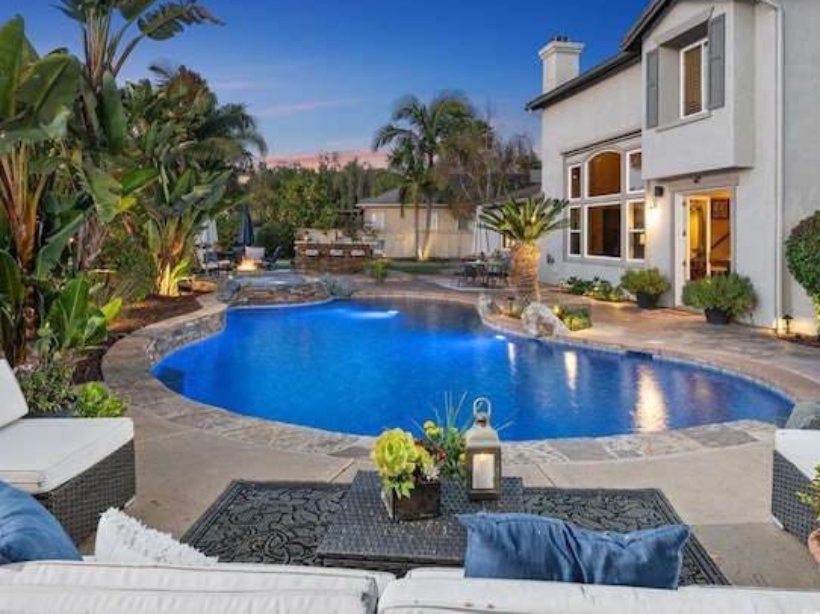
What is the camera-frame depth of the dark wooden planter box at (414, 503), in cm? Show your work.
Opposite edges: (384, 505), (441, 498)
Actual size parallel to the image plane ≈ 28.0 cm
Size in the image = √((441 − 384)² + (505 − 498)²) = 57 px
Focal length ≈ 700 px
Depth = focal length × actual size / size in the image = 700 × 28.0 / 57 = 343.9 cm
